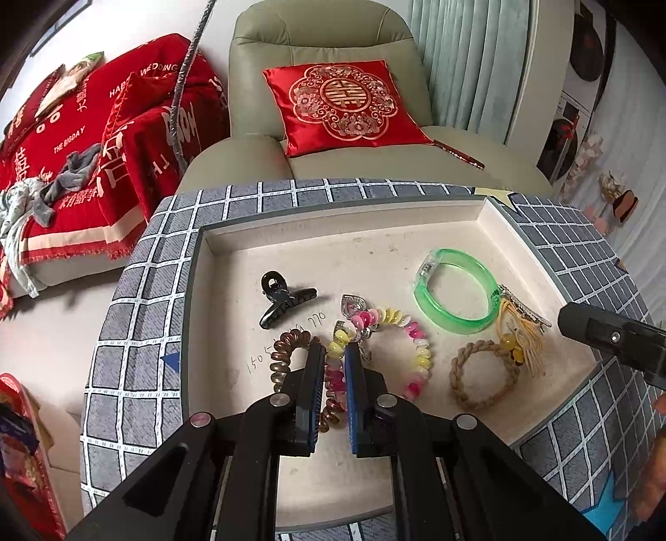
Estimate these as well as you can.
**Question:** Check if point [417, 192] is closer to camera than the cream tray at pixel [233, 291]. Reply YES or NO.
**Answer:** NO

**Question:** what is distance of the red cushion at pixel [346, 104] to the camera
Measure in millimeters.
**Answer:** Estimated at 575 mm.

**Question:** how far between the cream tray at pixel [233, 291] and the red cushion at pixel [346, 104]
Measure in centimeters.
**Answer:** ~64 cm

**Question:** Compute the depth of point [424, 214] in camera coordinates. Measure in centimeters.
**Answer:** 24 cm from the camera.

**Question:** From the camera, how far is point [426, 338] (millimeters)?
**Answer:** Depth: 167 mm.

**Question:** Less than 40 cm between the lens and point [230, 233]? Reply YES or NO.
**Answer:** YES

